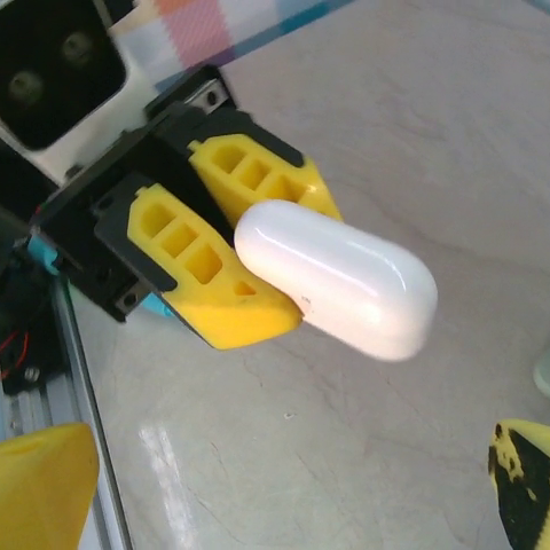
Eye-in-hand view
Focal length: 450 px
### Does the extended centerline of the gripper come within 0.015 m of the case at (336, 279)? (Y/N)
N

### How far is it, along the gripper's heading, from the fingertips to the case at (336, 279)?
2.9 cm or so.

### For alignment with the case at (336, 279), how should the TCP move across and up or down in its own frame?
It's 1.1 cm to the right and 2.4 cm up in the gripper's frame.

